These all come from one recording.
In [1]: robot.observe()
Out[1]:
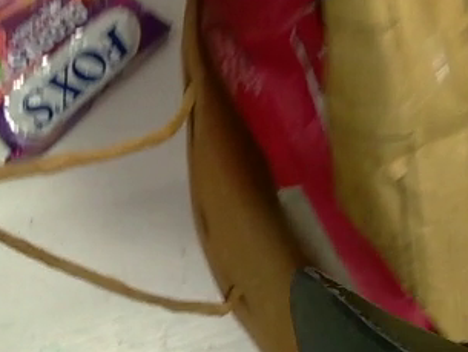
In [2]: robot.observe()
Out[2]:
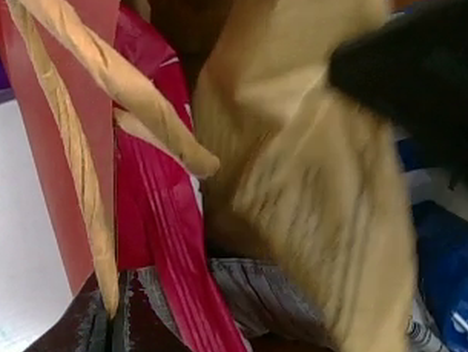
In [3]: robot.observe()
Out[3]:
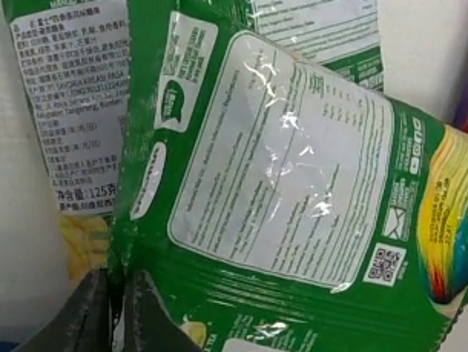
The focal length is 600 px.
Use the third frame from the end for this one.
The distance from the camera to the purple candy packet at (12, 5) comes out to 13 in.
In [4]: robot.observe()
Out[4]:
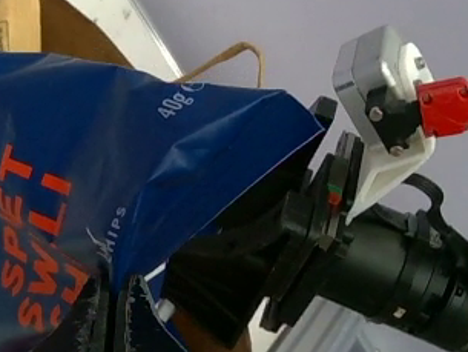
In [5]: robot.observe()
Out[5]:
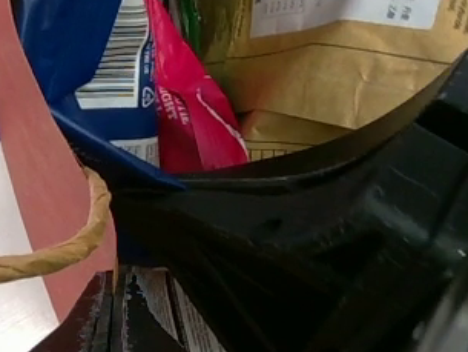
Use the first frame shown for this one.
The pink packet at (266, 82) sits 10 in from the camera.
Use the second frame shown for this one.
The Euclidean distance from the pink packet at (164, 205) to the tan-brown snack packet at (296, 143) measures 2 in.
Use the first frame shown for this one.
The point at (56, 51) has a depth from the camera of 13 in.
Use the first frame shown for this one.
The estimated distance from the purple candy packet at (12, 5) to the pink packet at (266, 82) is 7 in.
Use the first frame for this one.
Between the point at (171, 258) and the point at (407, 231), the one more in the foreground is the point at (407, 231).
